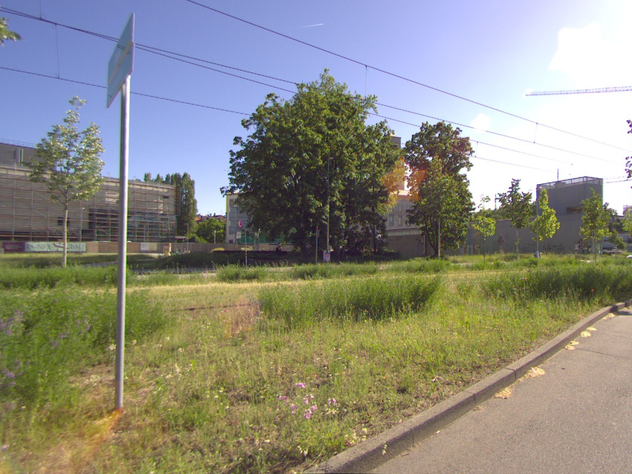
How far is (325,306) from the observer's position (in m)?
7.28

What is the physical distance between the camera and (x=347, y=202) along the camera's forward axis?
39839 mm

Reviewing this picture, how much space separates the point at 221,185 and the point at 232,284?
19.5 meters

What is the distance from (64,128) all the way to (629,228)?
74.8 meters

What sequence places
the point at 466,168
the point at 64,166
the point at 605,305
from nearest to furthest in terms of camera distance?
1. the point at 605,305
2. the point at 64,166
3. the point at 466,168

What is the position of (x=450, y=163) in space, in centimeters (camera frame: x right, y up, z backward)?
(1566, 820, -4413)

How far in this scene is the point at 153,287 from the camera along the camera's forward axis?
1109 centimetres

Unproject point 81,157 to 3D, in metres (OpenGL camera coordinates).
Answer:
(-8.01, 2.60, -13.89)

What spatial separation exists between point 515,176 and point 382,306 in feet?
75.7

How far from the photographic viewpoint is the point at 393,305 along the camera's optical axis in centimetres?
744

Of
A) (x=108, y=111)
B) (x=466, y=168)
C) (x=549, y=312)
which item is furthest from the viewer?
(x=466, y=168)

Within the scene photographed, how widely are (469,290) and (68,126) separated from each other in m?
14.2

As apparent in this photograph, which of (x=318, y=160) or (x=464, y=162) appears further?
(x=464, y=162)

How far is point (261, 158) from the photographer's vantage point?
32.1 meters

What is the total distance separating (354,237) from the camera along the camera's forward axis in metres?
44.5

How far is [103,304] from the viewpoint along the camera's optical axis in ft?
17.1

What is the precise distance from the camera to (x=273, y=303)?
7.01 m

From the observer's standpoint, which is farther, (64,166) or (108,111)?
(64,166)

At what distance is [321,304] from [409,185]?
4331 cm

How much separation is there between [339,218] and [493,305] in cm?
2572

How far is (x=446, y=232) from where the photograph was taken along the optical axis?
44533 millimetres

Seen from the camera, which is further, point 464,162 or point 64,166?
point 464,162

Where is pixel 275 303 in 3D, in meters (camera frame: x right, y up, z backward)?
(-0.71, -1.16, -7.06)
